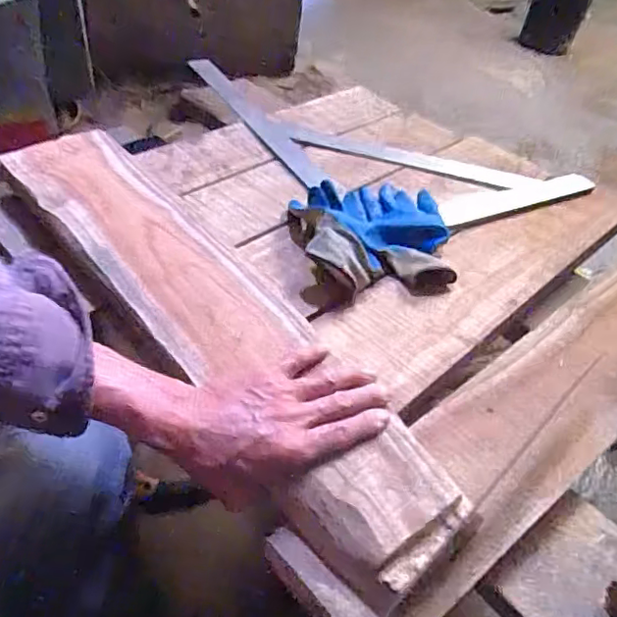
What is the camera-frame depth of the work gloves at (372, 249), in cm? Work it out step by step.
Edge pixels: (291, 234), (450, 234)
Real span across the view ≈ 18.7 cm
Span in the image = 450 − 291 = 159 px
Focal length ≈ 560 px
Depth = focal length × real span / span in the image = 560 × 18.7 / 159 = 65.9 cm
